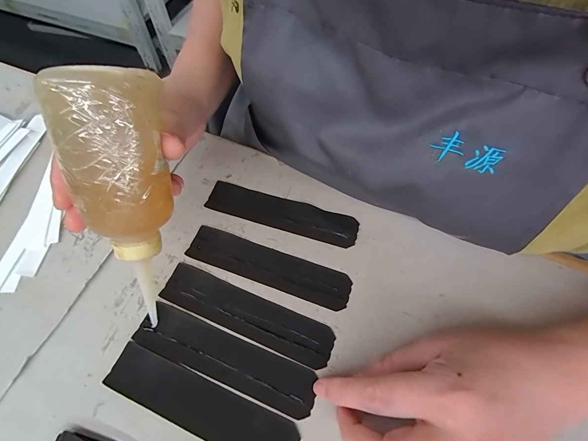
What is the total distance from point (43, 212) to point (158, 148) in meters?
0.18

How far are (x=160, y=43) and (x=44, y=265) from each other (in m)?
1.59

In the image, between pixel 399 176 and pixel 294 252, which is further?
pixel 294 252

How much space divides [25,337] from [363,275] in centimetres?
26.6

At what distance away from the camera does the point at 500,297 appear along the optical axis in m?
0.25

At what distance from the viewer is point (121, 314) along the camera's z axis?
24.1cm

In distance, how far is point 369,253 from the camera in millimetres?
266

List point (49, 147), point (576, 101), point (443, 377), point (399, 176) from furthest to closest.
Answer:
point (49, 147), point (399, 176), point (443, 377), point (576, 101)

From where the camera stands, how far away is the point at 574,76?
0.14m

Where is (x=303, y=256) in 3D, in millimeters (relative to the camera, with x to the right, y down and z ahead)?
(8, 31, 264)

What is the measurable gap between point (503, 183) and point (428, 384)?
0.12 meters

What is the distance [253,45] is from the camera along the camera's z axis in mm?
220

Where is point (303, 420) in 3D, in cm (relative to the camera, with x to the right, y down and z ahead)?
(0.6, 13.5, 21.1)

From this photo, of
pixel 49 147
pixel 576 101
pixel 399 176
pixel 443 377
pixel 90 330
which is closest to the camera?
pixel 576 101

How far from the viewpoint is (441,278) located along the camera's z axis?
259 millimetres

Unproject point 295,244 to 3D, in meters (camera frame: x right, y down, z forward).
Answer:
(0.001, 0.021, 0.269)

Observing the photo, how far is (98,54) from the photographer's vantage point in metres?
1.46

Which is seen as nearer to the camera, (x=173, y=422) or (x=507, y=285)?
(x=173, y=422)

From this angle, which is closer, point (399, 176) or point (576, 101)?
point (576, 101)

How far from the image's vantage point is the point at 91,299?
24.5cm

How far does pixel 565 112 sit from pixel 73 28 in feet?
6.80

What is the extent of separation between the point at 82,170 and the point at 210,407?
0.17m

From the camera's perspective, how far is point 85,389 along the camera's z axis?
0.22 m
